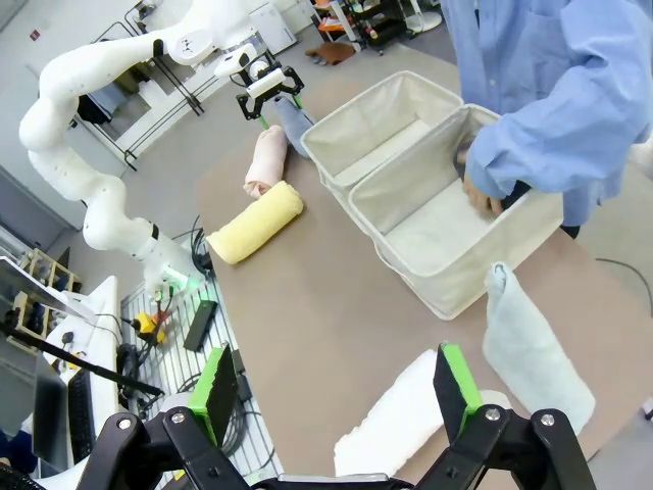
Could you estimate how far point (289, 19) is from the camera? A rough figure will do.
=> Looks like 377 centimetres.
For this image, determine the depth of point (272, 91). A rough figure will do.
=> Around 73 centimetres.
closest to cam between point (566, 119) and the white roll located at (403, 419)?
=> The closer one is point (566, 119).
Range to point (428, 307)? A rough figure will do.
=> It's roughly 57 centimetres from the lens.
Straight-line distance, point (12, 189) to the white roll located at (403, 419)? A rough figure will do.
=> I'd say 500 centimetres.
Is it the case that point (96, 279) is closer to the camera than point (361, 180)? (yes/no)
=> No
